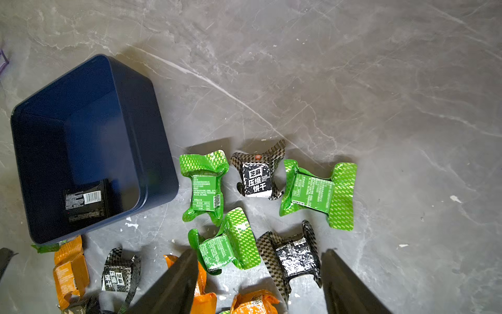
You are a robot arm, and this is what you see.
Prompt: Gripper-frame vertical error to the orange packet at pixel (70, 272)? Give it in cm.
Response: The up/down move of the end effector in its own frame that lines it up with the orange packet at pixel (70, 272) is 17.2 cm down.

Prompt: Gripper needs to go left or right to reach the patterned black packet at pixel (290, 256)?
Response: Going by the photo, right.

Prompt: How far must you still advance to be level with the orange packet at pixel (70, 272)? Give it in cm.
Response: Estimated 9.9 cm.

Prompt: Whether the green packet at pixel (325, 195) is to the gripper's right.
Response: yes

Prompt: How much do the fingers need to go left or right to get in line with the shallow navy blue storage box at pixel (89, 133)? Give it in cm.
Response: Looks like 27.6 cm to the left.

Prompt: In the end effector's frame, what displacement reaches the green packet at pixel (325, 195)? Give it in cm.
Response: The fingertips will meet the green packet at pixel (325, 195) after a gripper-frame move of 7.6 cm to the right, 3.4 cm down and 9.5 cm forward.

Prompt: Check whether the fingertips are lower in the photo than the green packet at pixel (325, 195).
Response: Yes.

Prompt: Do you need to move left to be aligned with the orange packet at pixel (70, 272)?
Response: yes

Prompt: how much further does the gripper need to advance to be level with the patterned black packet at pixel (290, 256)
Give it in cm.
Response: Around 7.0 cm to go.

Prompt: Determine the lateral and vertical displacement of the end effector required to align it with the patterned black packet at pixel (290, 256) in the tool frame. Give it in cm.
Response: You'd move 3.9 cm to the right and 9.5 cm down.

